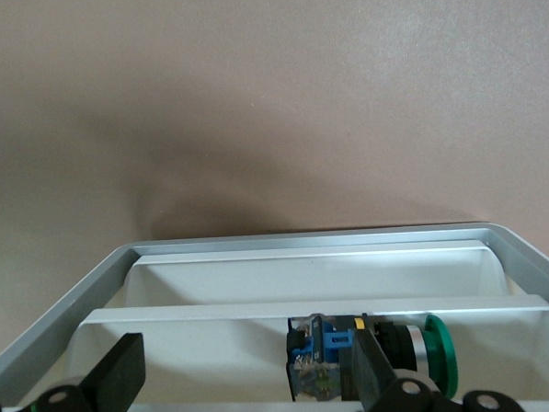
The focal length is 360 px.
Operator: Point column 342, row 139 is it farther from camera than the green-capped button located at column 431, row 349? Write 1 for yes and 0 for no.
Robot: 1
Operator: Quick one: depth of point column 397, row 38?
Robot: Around 21.7 centimeters
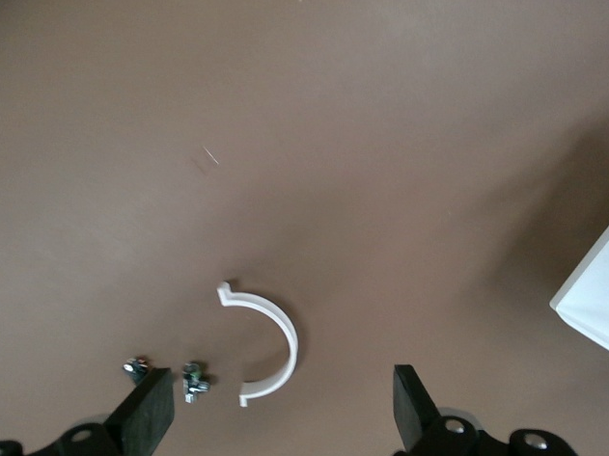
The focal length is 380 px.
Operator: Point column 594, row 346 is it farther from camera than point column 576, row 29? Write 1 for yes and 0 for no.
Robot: 1
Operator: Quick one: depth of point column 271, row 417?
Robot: Around 57.9 centimeters
